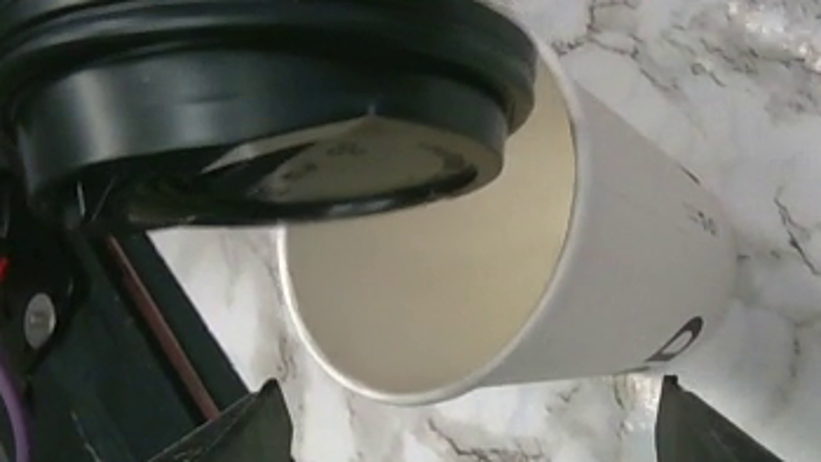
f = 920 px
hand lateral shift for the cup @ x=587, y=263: Right: 0.02 meters
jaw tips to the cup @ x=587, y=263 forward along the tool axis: 0.04 meters
